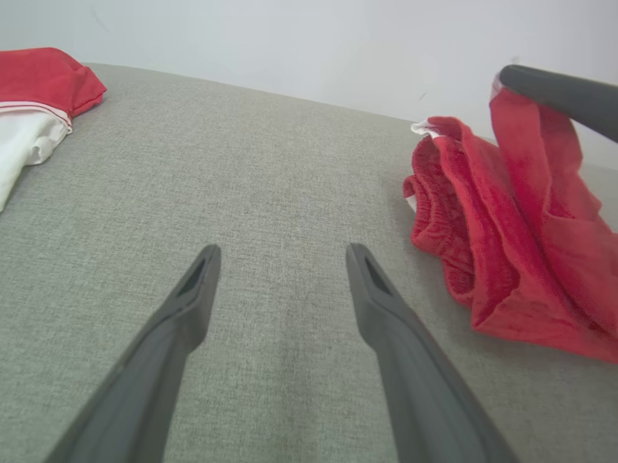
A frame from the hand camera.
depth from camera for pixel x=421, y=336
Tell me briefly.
Roughly 7.3 cm from the viewpoint.
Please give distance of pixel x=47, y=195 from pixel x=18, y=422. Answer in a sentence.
It's about 13.6 cm.
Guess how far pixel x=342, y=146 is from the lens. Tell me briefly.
Estimated at 31.0 cm.
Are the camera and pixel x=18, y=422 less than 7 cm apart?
no
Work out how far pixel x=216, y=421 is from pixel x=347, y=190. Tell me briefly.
Straight line: 18.5 cm.
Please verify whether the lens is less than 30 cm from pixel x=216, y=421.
yes
